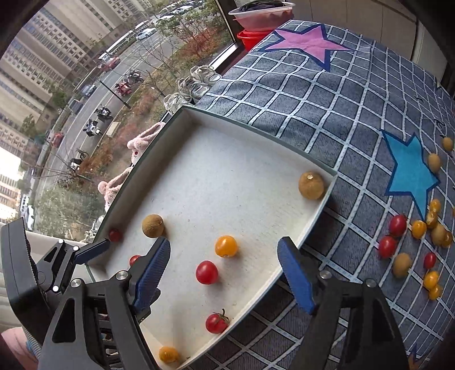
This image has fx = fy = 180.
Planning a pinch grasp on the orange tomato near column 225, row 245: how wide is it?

2.3 cm

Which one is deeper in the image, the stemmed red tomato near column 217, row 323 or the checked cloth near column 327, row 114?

The checked cloth

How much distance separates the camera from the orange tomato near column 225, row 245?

15.7 cm

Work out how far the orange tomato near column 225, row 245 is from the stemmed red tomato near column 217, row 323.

8.0 cm

